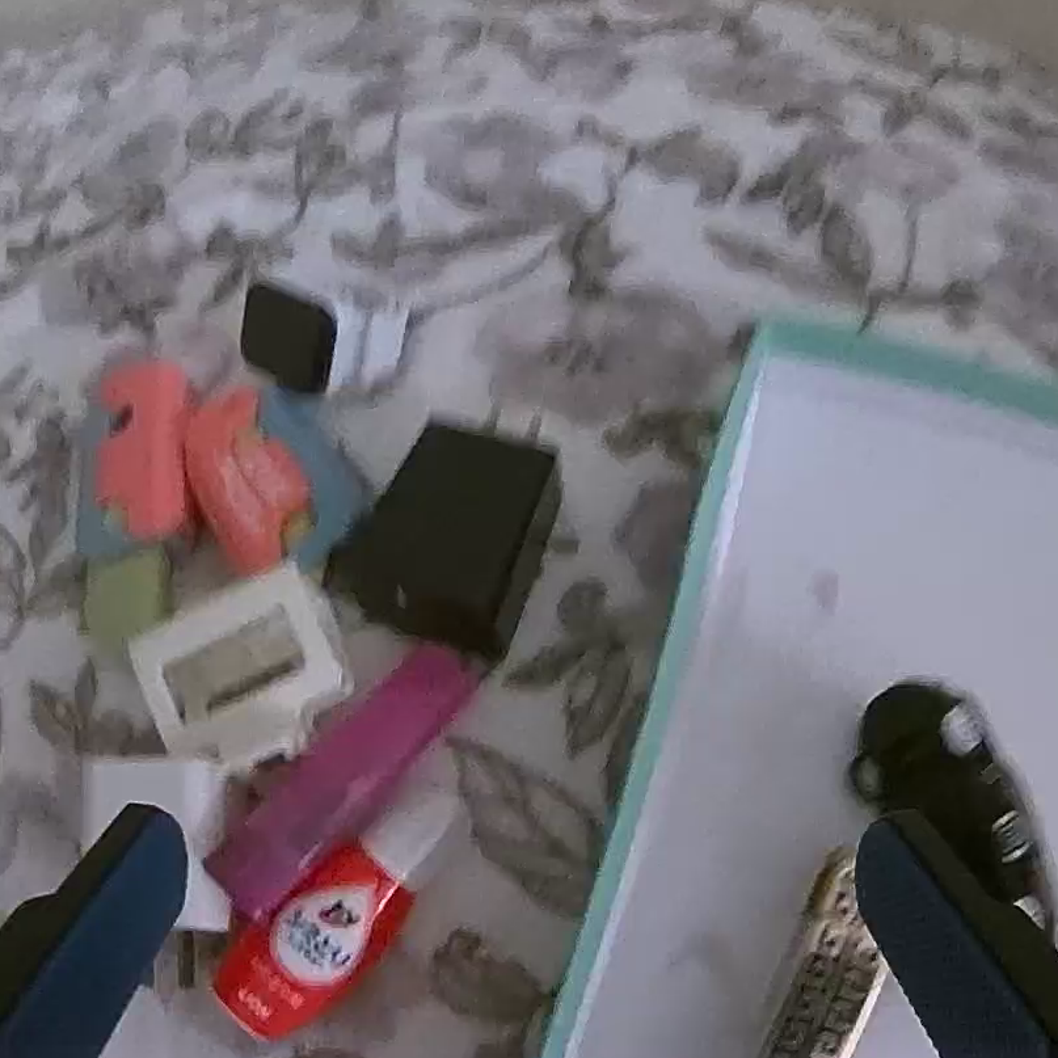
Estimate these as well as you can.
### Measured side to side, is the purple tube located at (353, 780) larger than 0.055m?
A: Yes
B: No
B

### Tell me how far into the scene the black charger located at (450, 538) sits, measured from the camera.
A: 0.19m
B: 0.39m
A

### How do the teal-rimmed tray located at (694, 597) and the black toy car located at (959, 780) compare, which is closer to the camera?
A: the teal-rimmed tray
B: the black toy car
B

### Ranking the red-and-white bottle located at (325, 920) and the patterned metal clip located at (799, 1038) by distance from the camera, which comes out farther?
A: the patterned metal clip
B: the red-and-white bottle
B

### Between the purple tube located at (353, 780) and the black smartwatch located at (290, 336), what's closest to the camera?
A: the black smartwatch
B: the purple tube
B

